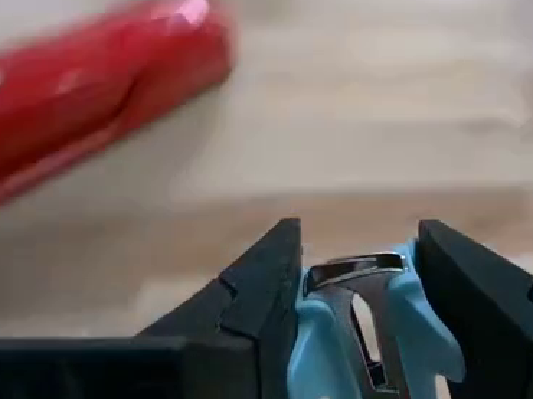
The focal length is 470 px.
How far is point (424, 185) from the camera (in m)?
0.280
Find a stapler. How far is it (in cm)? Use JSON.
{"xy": [23, 114], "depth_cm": 18.1}
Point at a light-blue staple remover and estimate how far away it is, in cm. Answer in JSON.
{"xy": [359, 329], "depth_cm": 8.9}
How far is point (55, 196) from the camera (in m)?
0.223
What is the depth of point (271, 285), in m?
0.070
